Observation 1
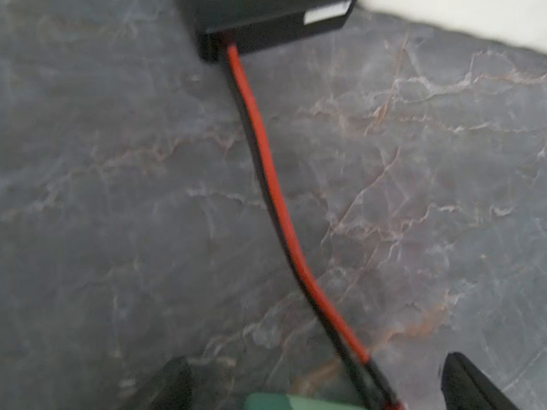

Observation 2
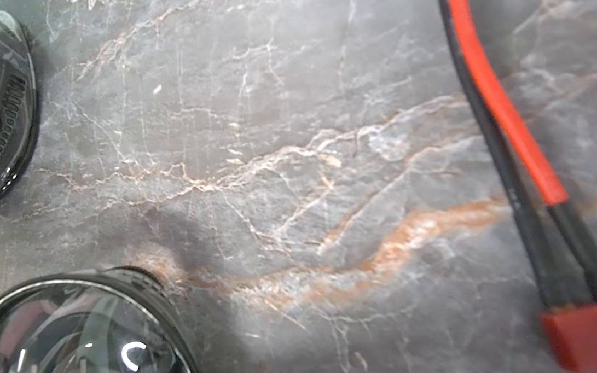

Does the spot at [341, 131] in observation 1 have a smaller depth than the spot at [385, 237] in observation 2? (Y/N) N
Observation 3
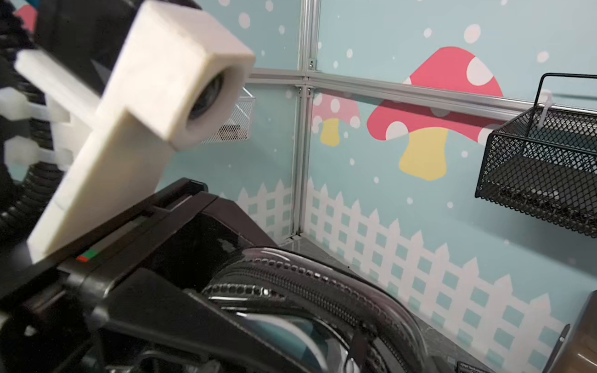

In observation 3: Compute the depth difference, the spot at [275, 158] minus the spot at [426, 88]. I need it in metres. 0.303 m
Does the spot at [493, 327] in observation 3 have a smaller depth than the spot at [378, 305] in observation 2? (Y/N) N
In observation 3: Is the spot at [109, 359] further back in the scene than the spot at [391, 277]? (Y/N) N
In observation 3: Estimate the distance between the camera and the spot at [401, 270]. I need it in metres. 0.703 m
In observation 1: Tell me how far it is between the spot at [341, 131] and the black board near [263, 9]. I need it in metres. 0.052 m
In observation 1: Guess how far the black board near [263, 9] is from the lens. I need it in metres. 0.112 m
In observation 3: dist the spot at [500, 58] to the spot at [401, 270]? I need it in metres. 0.442 m
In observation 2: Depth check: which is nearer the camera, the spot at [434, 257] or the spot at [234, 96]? The spot at [434, 257]
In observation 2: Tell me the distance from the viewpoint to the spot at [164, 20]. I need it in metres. 0.145 m
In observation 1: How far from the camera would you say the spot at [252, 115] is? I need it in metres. 0.109 m
